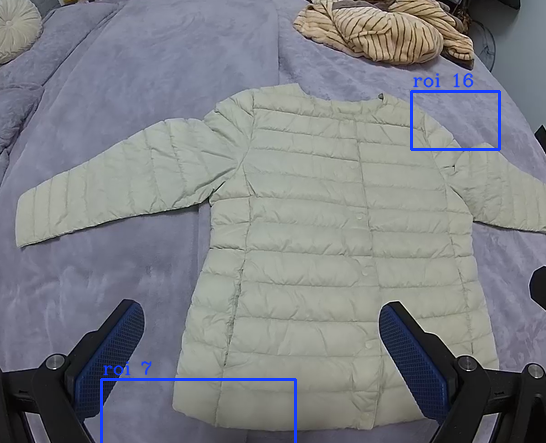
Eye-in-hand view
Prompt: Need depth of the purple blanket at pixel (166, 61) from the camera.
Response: 553 millimeters.

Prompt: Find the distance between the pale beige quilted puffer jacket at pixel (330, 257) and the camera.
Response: 354 millimeters.

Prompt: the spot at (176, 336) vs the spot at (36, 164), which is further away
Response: The spot at (36, 164).

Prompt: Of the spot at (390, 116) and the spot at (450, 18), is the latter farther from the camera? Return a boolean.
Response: True

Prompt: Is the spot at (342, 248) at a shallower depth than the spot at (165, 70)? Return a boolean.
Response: True

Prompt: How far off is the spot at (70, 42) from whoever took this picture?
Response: 731 millimeters.

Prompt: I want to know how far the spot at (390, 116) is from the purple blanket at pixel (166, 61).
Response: 511 millimeters.

